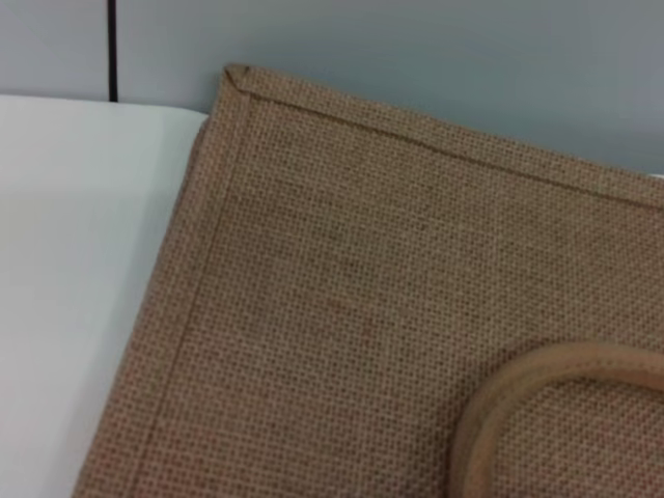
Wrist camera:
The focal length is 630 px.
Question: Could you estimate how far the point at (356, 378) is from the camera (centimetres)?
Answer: 21.2

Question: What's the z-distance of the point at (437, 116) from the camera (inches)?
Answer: 11.0

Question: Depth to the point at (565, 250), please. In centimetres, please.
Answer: 25.2

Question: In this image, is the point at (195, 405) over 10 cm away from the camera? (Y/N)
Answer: Y

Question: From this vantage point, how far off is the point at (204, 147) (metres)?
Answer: 0.243

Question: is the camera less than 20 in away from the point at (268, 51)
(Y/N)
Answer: Y

